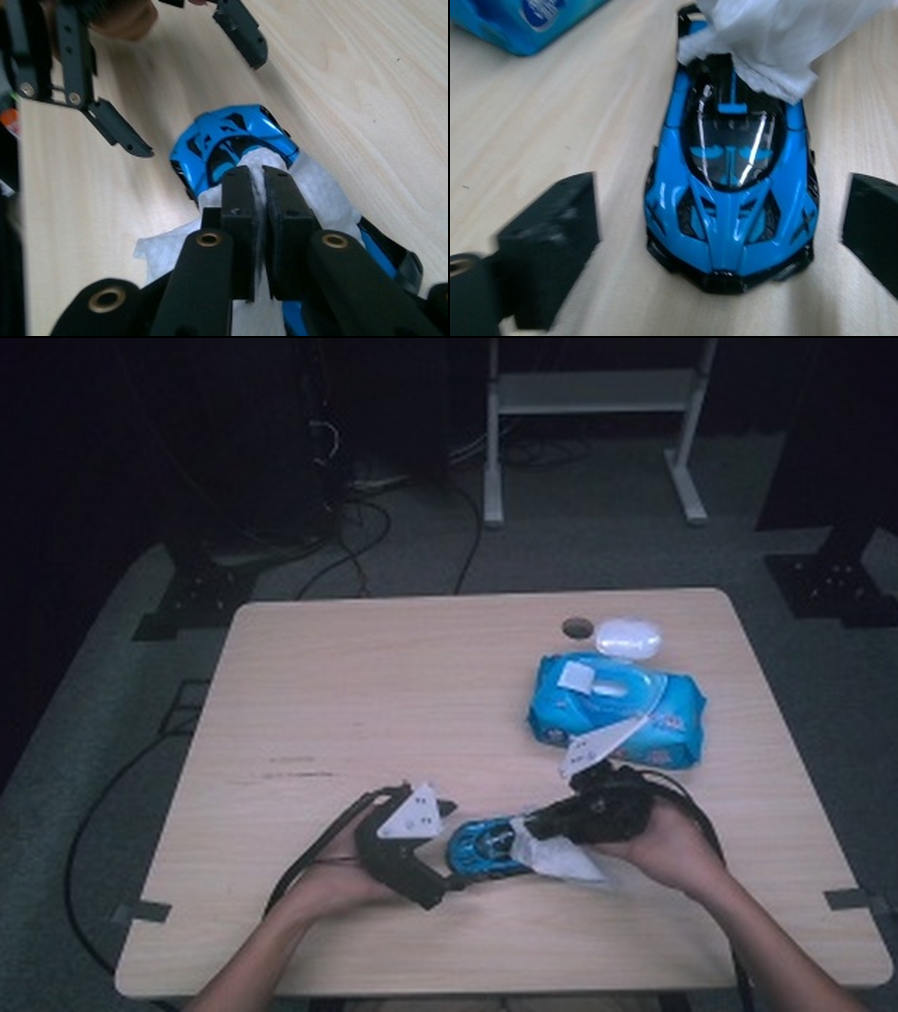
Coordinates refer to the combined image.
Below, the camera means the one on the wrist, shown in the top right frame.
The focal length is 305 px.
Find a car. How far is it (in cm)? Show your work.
Pixel: (731, 203)
Opposite edges: (649, 173), (816, 173)
Apparent size = 816 - 649 = 167 px
Real size ≈ 6.2 cm
Depth = focal length · real size / apparent size = 305 · 6.2 / 167 = 11.3 cm
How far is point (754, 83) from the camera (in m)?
0.113
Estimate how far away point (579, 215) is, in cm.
7.9
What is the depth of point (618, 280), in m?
0.125
